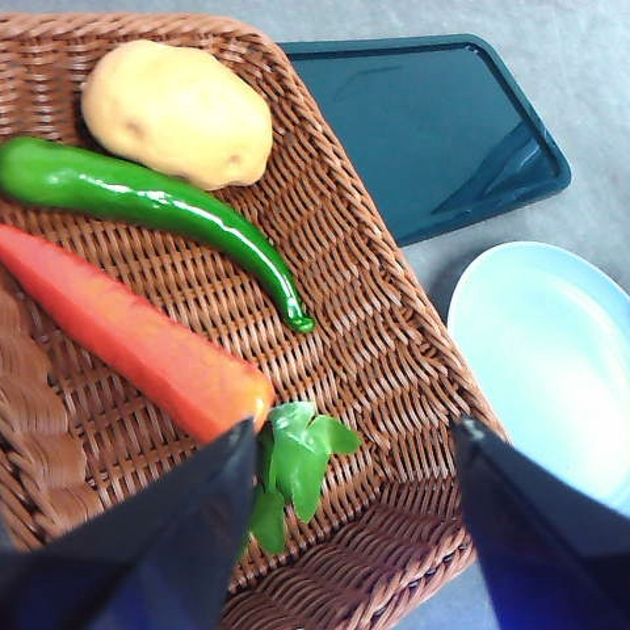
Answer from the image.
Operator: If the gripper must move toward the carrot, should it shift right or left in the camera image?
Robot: left
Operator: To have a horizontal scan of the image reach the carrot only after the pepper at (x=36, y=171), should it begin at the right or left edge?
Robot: left
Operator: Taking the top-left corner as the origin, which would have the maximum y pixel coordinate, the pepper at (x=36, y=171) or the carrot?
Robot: the carrot
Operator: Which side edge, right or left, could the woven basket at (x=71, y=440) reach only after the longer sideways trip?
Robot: right
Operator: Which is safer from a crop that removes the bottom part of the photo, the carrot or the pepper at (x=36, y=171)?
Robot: the pepper
